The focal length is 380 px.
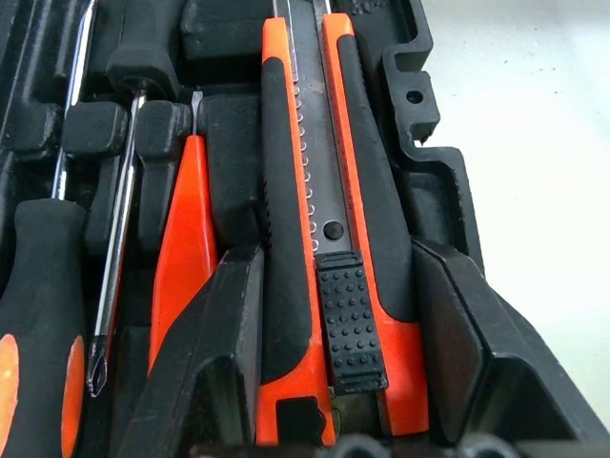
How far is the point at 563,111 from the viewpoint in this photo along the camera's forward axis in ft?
0.421

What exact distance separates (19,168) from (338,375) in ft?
0.339

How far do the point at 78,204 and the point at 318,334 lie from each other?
75mm

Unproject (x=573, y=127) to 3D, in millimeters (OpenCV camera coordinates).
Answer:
(91, -36, 126)

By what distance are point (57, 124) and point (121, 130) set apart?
20 millimetres

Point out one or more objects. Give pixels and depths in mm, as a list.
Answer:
- utility knife [324, 239]: 96 mm

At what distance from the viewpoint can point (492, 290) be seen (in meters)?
0.075

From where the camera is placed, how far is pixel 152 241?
9.9cm

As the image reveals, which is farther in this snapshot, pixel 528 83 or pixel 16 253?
pixel 528 83

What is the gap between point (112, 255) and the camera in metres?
0.096

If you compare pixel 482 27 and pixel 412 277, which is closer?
pixel 412 277

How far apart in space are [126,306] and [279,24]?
0.312 ft

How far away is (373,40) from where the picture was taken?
0.118 metres

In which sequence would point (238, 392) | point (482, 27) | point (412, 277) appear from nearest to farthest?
point (238, 392) → point (412, 277) → point (482, 27)

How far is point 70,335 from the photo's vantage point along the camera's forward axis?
0.088 m

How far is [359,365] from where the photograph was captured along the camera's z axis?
0.082m

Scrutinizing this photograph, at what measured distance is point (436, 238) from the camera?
0.095 meters

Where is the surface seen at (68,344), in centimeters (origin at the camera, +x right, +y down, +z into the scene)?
(-5.6, 2.6, 8.7)
